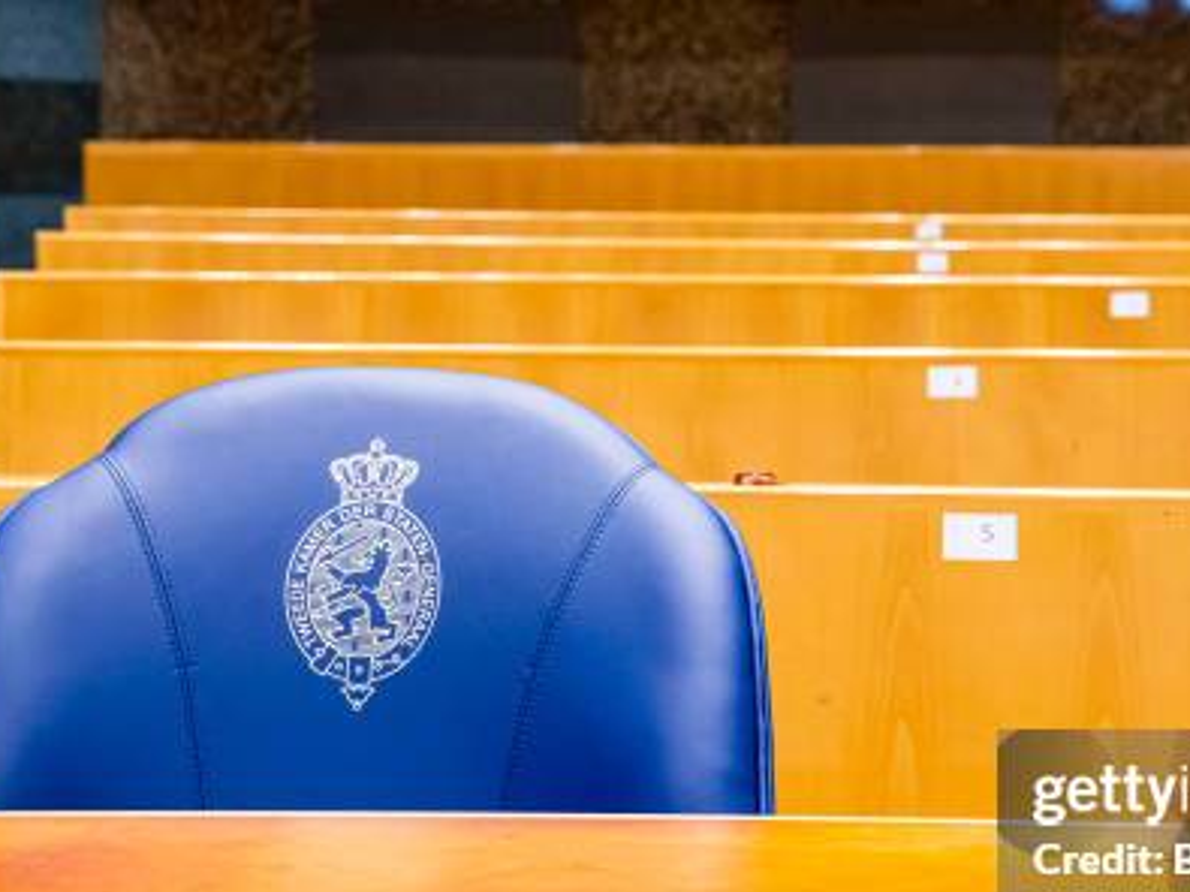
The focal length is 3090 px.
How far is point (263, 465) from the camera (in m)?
1.72
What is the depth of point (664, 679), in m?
1.69
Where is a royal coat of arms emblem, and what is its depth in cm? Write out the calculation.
Location: (363, 577)
Edge pixels: (353, 709), (381, 441)
Span in pixels = sqrt((381 - 353)^2 + (709 - 441)^2) = 269 px
Actual span: about 15.0 cm
Distance from the camera = focal length * actual span / span in pixels = 3090 * 15.0 / 269 = 172.3 cm
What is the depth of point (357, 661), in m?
1.72
